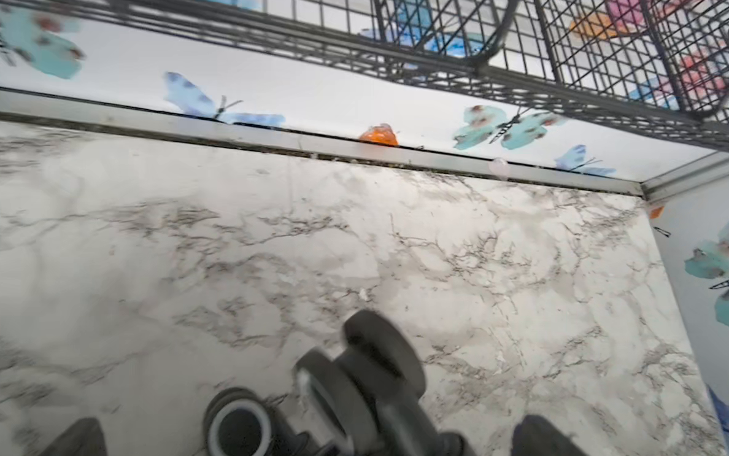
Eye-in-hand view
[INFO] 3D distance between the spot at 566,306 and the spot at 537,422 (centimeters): 52.4
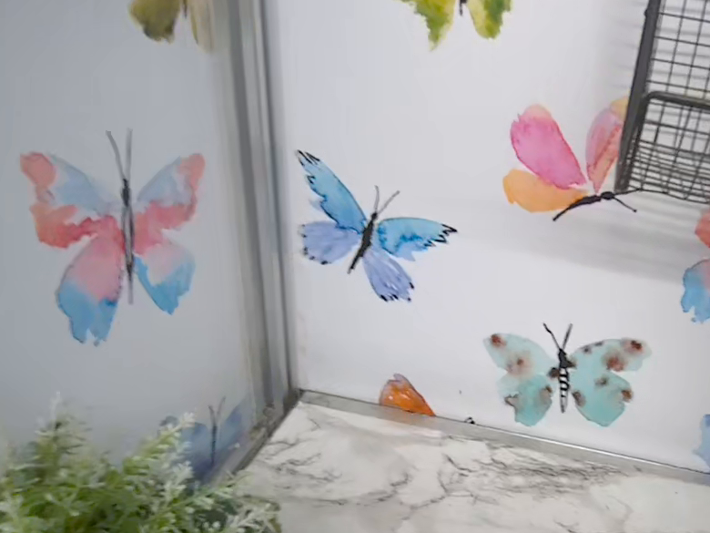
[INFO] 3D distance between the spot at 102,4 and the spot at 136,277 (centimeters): 15.8
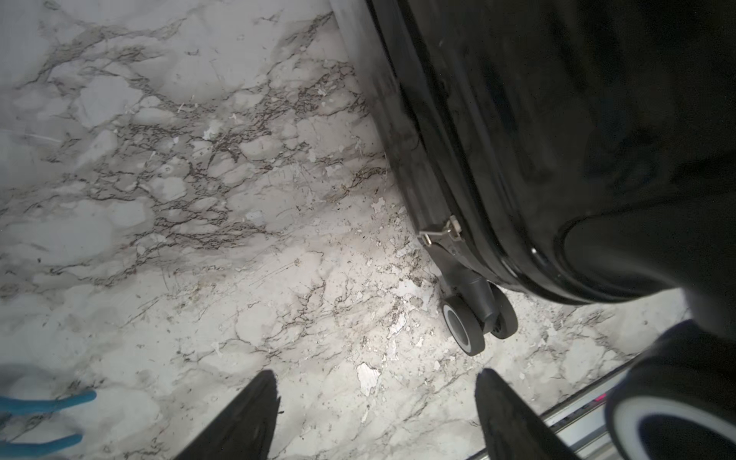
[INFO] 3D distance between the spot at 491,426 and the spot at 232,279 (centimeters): 24.0
